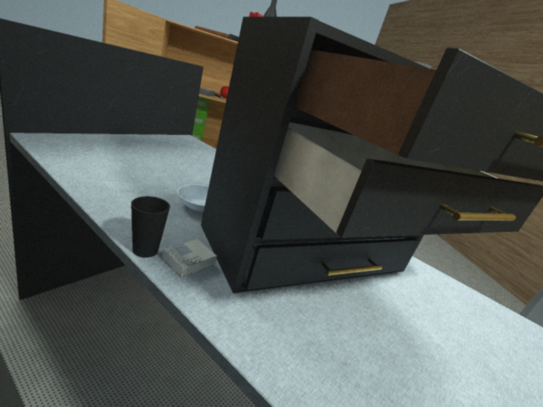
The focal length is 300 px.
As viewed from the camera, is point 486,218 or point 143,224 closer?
point 486,218

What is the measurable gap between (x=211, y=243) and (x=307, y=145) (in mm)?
382

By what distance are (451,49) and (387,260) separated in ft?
1.964

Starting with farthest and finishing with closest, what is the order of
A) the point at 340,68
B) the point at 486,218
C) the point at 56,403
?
the point at 56,403 > the point at 486,218 > the point at 340,68

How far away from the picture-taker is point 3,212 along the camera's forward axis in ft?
5.638

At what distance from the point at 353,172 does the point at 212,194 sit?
0.430 m

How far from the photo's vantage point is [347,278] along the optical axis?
75.3cm

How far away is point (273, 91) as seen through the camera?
1.585 feet

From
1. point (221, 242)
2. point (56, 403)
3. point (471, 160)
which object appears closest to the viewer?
point (471, 160)

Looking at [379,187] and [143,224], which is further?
[143,224]

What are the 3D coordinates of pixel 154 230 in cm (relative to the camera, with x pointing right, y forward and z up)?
(-23.1, 59.4, -5.4)

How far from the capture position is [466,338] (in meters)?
0.670

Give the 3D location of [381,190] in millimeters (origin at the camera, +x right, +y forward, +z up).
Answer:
(132, 361, 16)

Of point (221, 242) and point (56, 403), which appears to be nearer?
point (221, 242)

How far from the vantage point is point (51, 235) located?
4.051 ft

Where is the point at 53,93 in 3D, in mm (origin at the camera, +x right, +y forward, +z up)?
(-739, 1024, 375)

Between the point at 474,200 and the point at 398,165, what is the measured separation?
0.685 ft

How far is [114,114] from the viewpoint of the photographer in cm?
120.8

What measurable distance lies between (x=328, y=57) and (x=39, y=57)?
1014 mm

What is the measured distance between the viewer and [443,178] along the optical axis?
40.6 centimetres

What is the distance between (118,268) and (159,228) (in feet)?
3.831

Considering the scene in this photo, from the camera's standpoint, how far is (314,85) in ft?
1.412

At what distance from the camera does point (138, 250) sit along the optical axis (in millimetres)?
612
